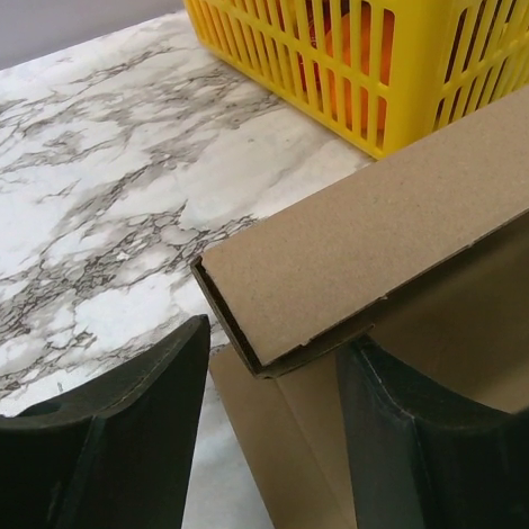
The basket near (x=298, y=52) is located 8.4 inches from the end effector's fingertips.
